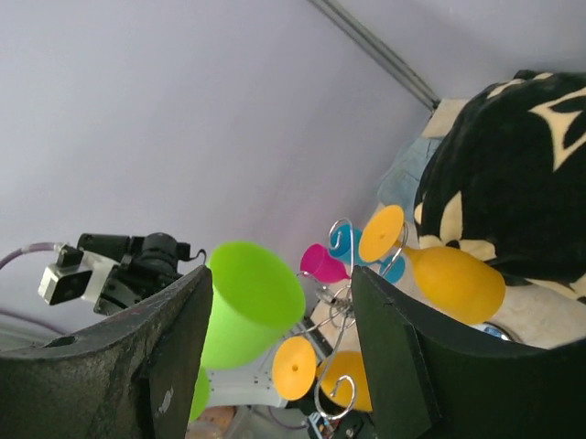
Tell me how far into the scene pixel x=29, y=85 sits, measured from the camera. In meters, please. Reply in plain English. From the lens, pixel x=29, y=85 is about 0.690 meters away.
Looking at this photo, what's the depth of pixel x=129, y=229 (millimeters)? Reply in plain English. In camera coordinates, pixel x=129, y=229 has a depth of 833 millimeters.
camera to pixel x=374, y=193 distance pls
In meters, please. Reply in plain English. The distance from the camera to pixel x=374, y=193 is 0.926 meters.
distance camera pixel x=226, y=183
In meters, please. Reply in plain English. Pixel x=226, y=183 is at a depth of 0.880 meters.
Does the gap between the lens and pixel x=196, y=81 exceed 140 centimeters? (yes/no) No
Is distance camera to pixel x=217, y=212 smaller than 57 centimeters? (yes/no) No
